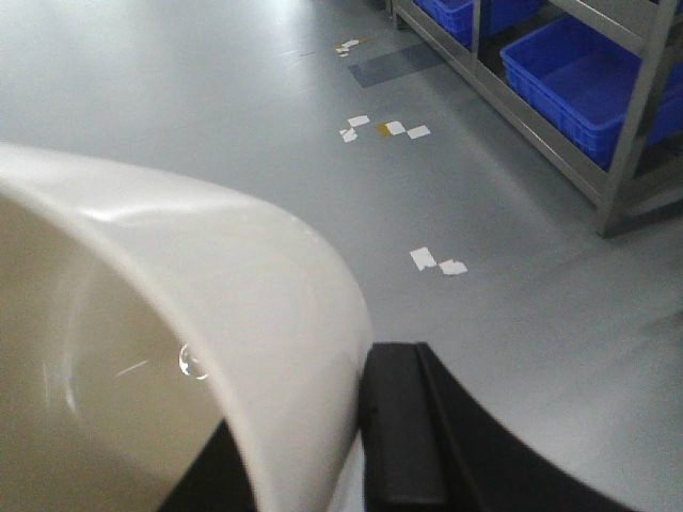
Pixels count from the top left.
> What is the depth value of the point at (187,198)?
Roughly 112 mm
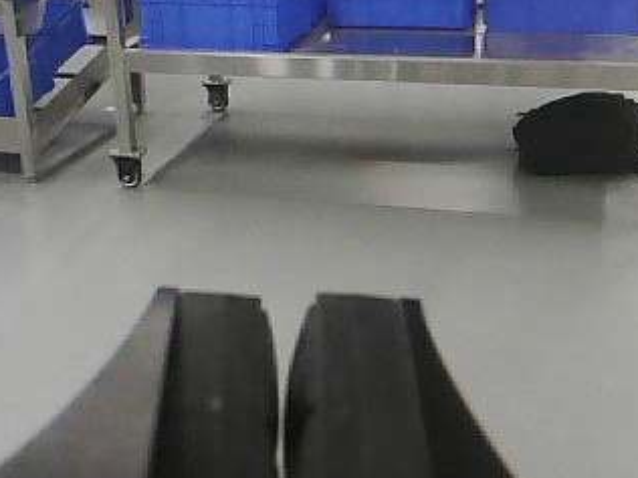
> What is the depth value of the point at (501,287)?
Roughly 2100 mm
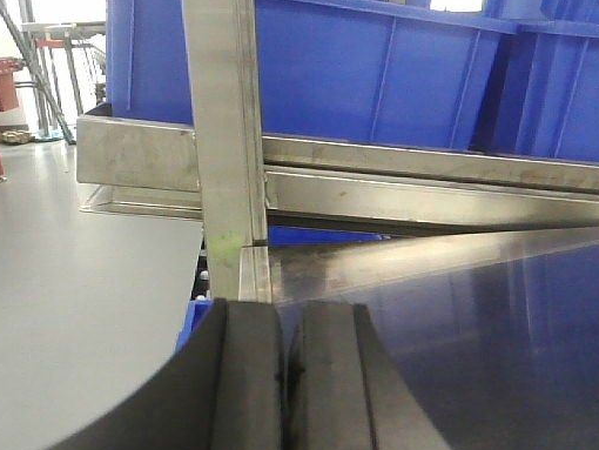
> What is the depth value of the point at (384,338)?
Roughly 402 mm
